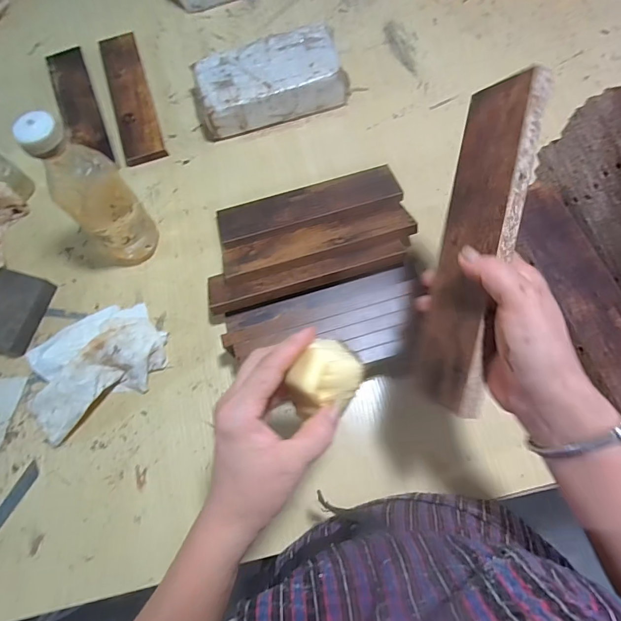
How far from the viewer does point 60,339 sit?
48.8 centimetres

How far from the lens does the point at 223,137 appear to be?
589mm

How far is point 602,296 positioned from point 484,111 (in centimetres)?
22.1

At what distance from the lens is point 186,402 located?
469 millimetres

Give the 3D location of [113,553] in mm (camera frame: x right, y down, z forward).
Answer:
(-214, 264, 427)

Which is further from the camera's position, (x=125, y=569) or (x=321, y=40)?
(x=321, y=40)

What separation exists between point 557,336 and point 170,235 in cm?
47.0

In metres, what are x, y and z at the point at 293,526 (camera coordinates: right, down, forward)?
(-0.018, 0.233, 0.424)

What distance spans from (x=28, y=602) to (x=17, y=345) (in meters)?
0.283

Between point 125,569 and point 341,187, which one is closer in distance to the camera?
point 125,569

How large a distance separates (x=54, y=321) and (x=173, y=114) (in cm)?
35.2

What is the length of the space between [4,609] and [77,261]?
0.397 meters

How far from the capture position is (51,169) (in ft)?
1.242

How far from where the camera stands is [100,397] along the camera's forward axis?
458 millimetres

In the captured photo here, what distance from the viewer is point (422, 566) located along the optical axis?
23.5cm

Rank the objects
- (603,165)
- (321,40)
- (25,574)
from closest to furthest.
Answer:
(603,165)
(25,574)
(321,40)

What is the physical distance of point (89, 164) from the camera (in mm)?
395

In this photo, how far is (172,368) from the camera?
1.574ft

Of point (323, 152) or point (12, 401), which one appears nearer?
point (12, 401)

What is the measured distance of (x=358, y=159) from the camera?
0.568 meters

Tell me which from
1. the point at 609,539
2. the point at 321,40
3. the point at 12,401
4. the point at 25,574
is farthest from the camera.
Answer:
the point at 321,40

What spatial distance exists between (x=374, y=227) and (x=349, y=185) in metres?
0.081

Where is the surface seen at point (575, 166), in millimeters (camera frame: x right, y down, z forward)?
(280, -152, 415)
